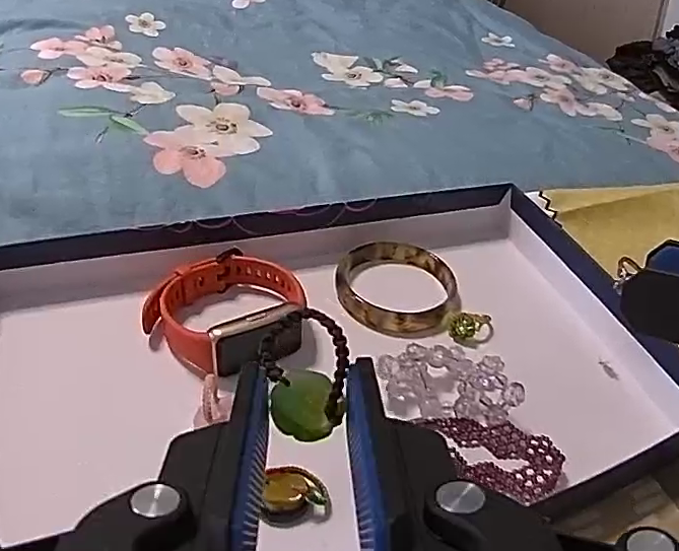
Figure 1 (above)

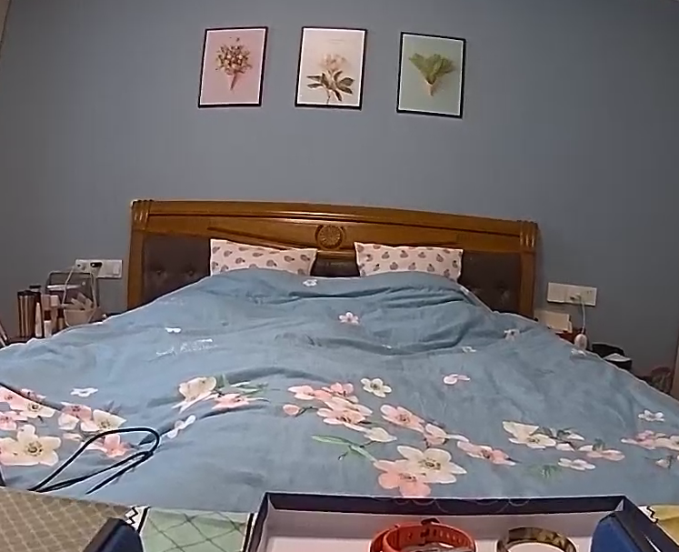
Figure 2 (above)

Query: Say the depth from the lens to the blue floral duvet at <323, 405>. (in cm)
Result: ~84 cm
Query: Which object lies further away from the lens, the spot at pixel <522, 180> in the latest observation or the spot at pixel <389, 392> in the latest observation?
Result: the spot at pixel <522, 180> in the latest observation
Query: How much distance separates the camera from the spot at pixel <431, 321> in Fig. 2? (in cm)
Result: ~189 cm
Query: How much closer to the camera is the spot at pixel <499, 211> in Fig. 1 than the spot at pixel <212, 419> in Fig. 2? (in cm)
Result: 40 cm
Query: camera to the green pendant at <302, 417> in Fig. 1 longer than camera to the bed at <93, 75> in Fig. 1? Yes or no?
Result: no
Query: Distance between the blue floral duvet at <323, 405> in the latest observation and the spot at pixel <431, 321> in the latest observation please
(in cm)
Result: ~111 cm
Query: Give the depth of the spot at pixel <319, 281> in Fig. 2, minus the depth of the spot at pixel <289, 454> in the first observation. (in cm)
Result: 192 cm
